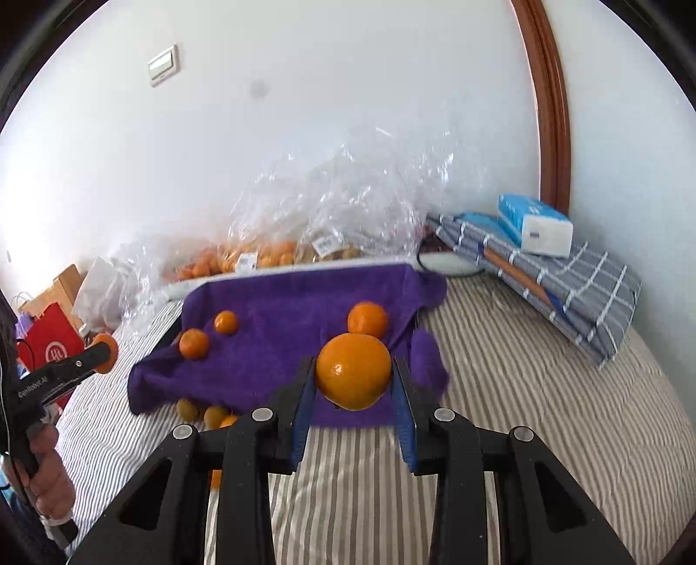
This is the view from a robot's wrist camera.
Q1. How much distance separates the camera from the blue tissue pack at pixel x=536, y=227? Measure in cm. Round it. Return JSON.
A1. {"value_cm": 30}

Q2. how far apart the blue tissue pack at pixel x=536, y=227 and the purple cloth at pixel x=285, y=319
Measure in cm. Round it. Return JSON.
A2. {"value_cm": 36}

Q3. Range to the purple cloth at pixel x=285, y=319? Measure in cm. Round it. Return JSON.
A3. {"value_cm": 33}

